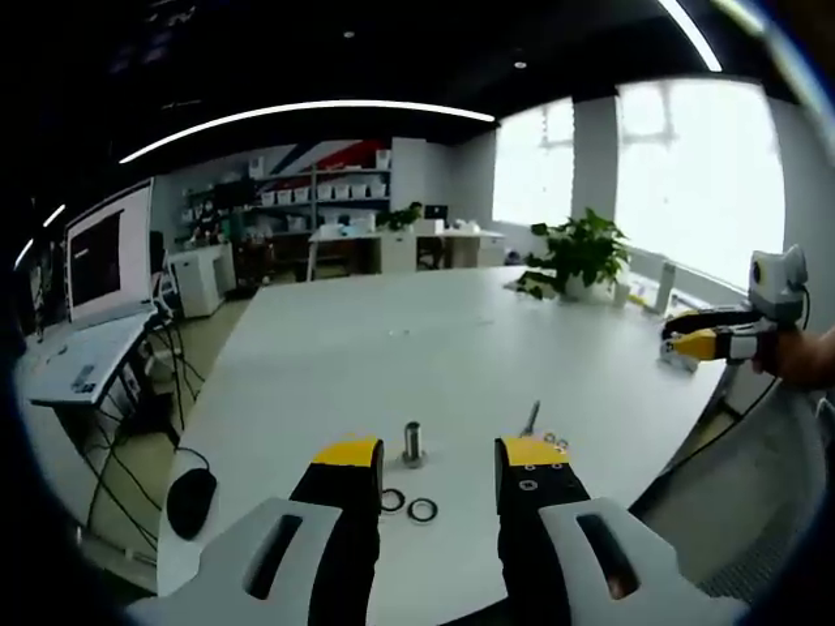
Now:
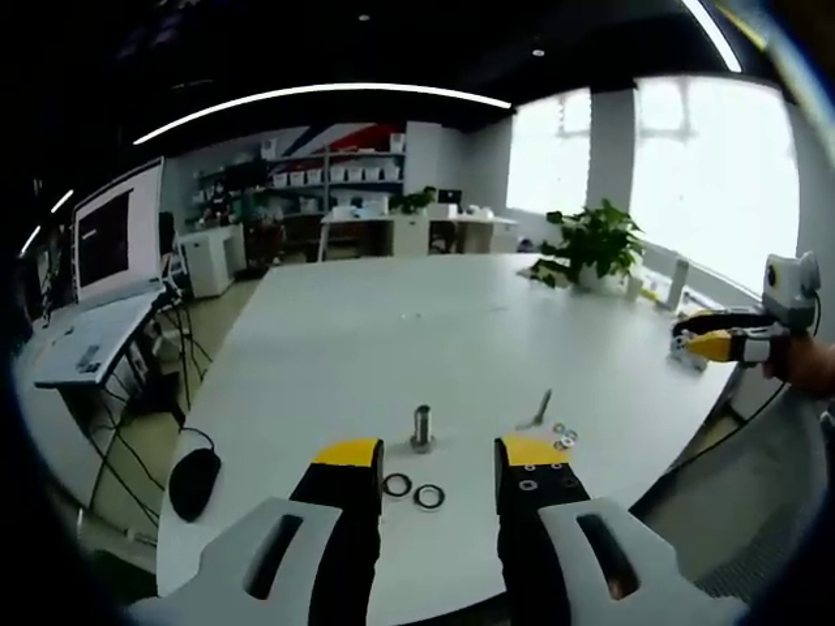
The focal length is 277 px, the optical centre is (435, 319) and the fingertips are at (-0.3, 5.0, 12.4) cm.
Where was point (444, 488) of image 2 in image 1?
[437, 502]
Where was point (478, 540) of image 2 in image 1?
[473, 552]
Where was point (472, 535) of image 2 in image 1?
[468, 547]
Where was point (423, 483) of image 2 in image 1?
[416, 497]
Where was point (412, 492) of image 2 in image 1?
[406, 506]
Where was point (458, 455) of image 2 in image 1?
[451, 469]
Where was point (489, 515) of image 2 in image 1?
[488, 519]
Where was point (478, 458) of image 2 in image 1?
[473, 467]
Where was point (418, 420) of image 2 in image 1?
[408, 436]
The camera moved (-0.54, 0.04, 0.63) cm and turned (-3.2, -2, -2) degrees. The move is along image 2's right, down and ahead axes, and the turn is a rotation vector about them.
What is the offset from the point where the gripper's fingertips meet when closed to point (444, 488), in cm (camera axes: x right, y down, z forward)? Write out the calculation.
In image 1: (437, 502)
Lens distortion: too large to triangulate
Depth by eye ≈ 27.0 cm
Right of the camera ≈ 1.0 cm
Down from the camera ≈ 19.1 cm
Offset = (right, down, depth) − fingertips = (1.0, 19.1, 27.0) − (-0.3, 5.0, 12.4) = (1.3, 14.1, 14.6) cm
Between the fingers? no
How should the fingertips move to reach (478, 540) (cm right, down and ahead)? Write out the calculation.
In image 1: (473, 552)
Lens distortion: too large to triangulate
Depth by eye ≈ 20.9 cm
Right of the camera ≈ 4.3 cm
Down from the camera ≈ 22.2 cm
Offset = (right, down, depth) − fingertips = (4.3, 22.2, 20.9) − (-0.3, 5.0, 12.4) = (4.6, 17.2, 8.5) cm
Between the fingers? no
